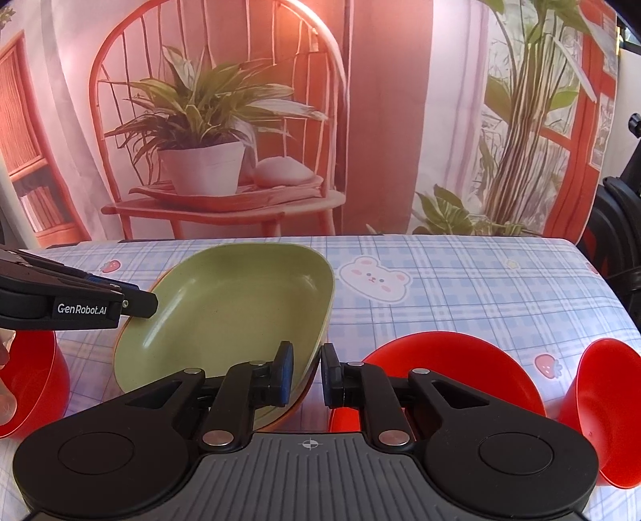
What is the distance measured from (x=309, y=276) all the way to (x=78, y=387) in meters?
0.21

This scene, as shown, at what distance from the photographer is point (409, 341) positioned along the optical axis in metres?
0.16

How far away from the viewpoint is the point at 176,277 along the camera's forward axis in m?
0.21

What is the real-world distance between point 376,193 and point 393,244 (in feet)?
0.59

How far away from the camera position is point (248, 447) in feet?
0.18

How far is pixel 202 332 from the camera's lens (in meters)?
0.19

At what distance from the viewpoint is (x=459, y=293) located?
245 millimetres

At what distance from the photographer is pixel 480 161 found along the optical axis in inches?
15.34

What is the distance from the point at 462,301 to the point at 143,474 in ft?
0.85

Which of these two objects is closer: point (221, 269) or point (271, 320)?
point (271, 320)

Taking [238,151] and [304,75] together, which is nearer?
[304,75]

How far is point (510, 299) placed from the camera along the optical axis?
0.23 meters

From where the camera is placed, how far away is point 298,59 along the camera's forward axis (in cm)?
30.7

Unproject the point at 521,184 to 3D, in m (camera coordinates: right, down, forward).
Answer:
(0.371, -0.163, 0.399)

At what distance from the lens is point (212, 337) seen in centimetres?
18.3

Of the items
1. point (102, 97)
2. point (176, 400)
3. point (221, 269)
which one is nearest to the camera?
point (176, 400)

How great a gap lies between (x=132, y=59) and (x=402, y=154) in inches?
16.96

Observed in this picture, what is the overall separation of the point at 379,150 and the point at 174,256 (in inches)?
12.43

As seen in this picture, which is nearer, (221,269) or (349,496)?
(349,496)

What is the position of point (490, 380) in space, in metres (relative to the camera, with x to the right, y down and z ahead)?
(0.106, 0.058, 0.142)

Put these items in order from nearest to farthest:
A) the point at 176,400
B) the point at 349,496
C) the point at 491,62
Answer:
1. the point at 349,496
2. the point at 176,400
3. the point at 491,62

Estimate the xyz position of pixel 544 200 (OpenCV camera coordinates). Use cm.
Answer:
(42.9, -14.3, 39.9)

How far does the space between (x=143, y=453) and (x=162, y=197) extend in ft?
1.65
